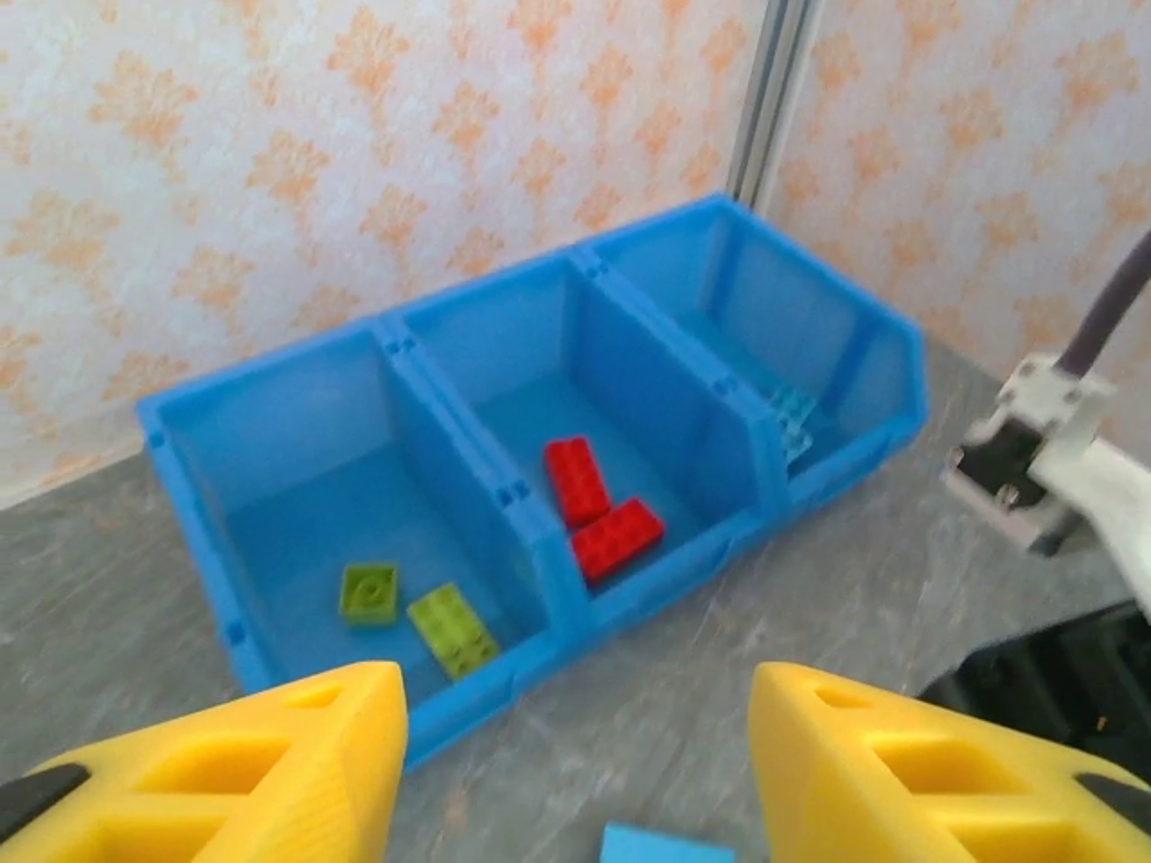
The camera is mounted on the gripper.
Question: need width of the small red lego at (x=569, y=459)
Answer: roughly 0.03 m

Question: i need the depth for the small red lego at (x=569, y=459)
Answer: roughly 0.50 m

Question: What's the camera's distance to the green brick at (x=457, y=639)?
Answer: roughly 0.42 m

